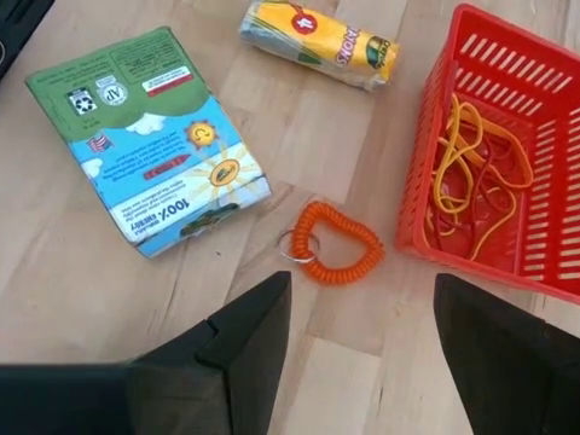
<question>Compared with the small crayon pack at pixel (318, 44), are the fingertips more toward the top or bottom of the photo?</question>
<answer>bottom</answer>
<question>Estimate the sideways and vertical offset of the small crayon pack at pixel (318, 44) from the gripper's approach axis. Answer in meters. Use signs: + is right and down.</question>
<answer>-0.02, -0.07</answer>
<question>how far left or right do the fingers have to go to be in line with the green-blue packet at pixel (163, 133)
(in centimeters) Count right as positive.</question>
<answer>-9</answer>
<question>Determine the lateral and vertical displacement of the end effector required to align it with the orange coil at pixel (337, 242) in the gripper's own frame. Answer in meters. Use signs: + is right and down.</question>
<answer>-0.01, 0.04</answer>
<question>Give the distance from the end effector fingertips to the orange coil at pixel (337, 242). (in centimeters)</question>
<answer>12</answer>
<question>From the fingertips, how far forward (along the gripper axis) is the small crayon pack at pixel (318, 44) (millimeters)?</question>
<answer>159</answer>
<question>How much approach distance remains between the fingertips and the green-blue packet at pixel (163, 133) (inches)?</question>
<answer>4</answer>
